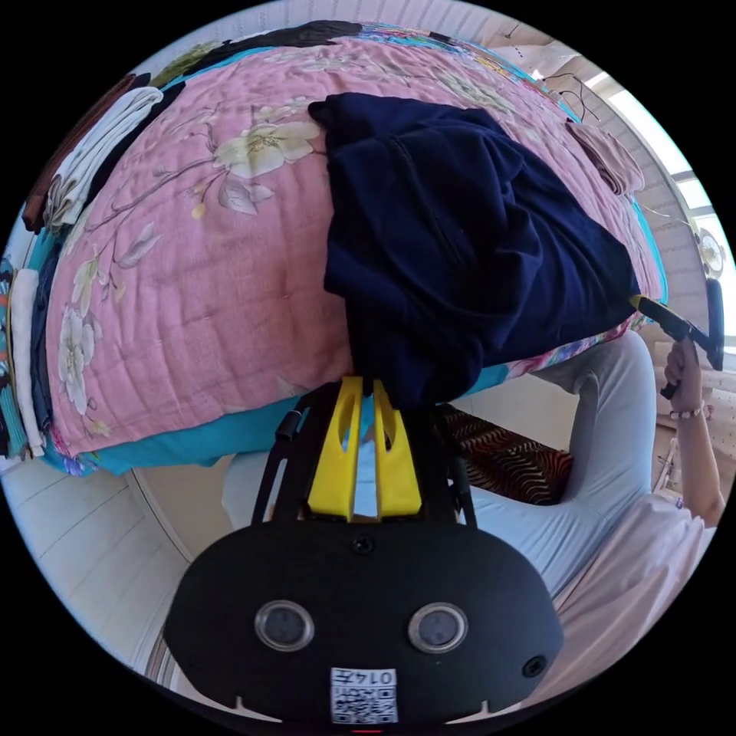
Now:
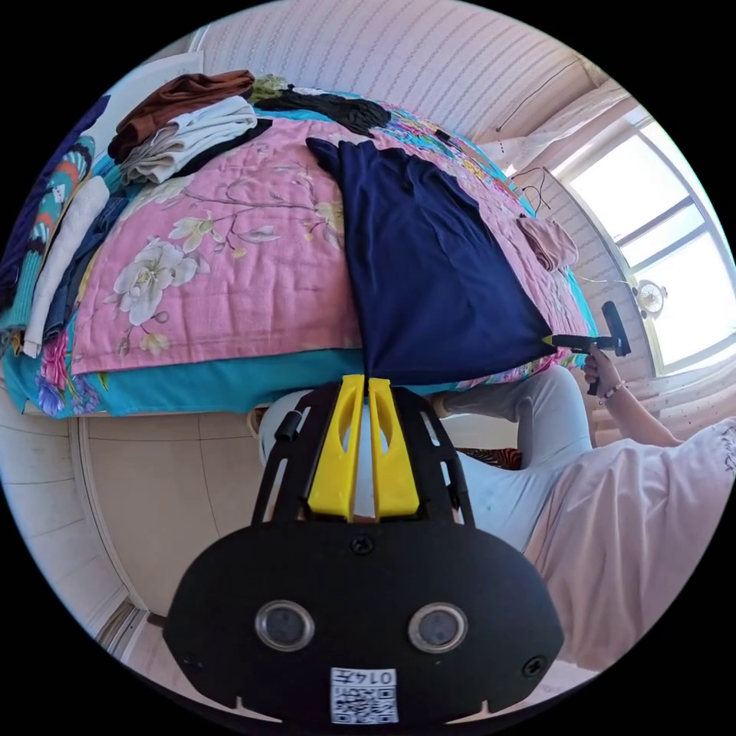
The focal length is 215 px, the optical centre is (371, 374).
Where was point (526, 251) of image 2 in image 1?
[588, 165]
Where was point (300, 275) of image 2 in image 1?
[186, 295]
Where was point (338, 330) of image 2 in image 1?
[263, 375]
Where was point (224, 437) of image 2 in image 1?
hidden
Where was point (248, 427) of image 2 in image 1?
hidden
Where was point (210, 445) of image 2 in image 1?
hidden
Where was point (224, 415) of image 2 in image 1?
hidden
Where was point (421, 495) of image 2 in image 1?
on the gripper
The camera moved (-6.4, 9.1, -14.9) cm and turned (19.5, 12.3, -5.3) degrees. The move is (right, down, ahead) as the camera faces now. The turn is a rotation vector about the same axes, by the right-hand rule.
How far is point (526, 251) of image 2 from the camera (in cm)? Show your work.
Same point in image 1: (588, 165)
Lens distortion: too large to triangulate
Estimated depth ≈ 56.7 cm
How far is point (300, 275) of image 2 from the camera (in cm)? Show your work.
Same point in image 1: (186, 295)
Lens distortion: too large to triangulate
Estimated depth ≈ 25.0 cm
